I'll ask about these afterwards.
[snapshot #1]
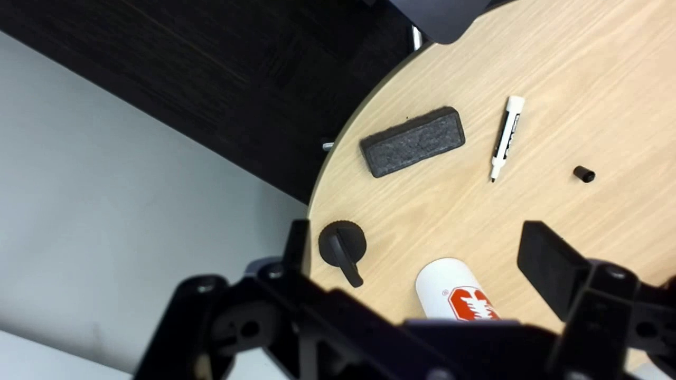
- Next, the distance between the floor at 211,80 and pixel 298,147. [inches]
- 13.3 in
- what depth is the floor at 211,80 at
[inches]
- 46.5 in
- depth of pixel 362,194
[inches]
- 21.1 in
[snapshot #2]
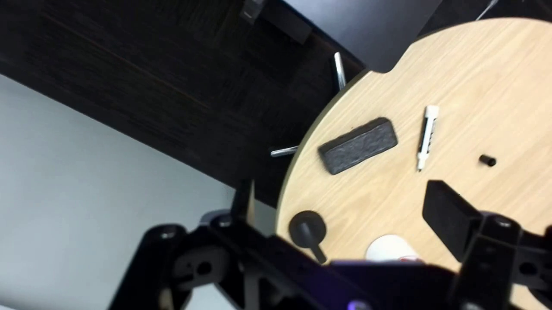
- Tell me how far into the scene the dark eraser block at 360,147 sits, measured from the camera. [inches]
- 20.5 in
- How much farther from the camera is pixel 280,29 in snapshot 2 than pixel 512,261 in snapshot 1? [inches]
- 21.5 in
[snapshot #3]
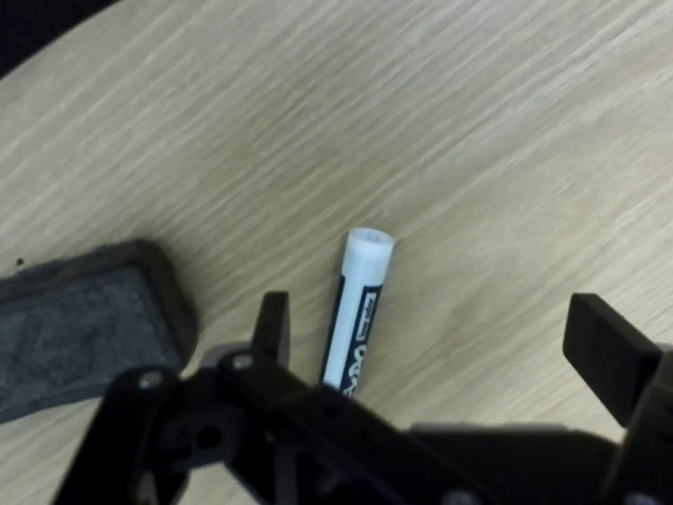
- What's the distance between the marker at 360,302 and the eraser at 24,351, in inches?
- 4.9 in
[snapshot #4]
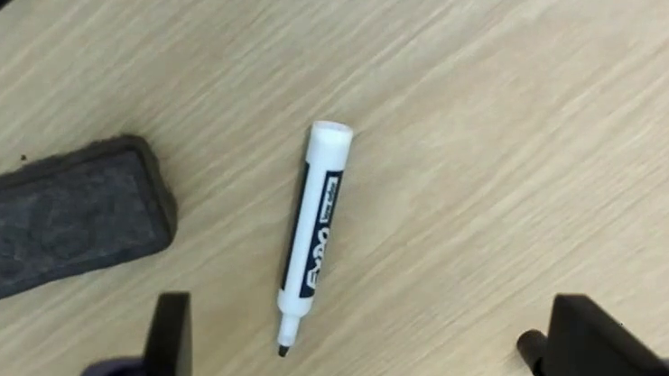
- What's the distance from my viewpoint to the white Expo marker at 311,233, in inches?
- 11.8 in
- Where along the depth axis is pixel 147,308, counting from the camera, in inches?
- 12.4 in
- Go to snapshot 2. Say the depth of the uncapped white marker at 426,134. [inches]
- 21.3 in
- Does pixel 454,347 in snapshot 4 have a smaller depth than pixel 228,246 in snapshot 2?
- nope
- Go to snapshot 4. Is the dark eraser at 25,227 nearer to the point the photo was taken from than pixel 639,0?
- yep
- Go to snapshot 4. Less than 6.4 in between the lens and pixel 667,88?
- nope
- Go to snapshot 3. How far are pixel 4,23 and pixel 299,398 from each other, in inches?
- 39.9 in
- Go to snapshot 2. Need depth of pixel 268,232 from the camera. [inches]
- 43.0 in
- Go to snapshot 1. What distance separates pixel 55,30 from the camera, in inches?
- 42.6 in
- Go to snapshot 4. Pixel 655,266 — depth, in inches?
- 14.0 in
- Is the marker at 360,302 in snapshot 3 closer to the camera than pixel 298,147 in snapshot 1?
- yep
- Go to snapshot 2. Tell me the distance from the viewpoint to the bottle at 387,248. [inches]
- 23.3 in
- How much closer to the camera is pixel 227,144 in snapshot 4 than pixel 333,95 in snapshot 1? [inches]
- 37.3 in
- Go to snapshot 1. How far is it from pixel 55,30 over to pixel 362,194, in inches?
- 42.8 in
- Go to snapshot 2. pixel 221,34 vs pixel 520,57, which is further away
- pixel 221,34
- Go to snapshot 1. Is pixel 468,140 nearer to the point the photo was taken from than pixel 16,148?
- yep
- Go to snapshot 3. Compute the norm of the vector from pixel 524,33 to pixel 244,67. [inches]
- 4.1 in
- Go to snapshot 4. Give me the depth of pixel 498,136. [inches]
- 12.6 in
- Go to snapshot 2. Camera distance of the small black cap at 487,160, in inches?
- 22.7 in
